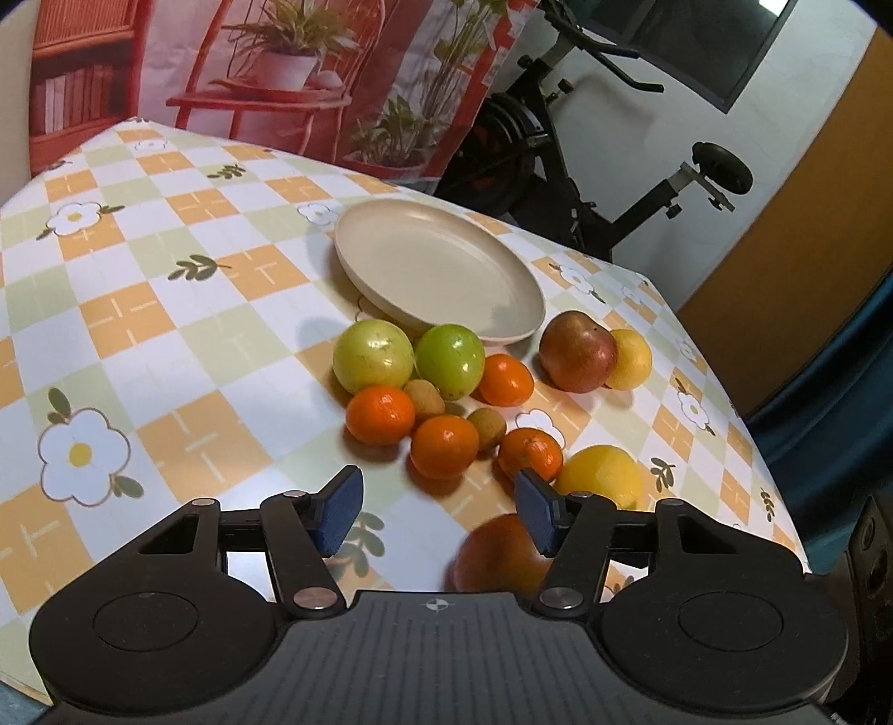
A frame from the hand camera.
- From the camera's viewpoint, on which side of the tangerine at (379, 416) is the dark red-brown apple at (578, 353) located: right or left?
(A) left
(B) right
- B
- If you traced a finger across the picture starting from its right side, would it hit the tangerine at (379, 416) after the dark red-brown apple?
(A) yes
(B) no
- A
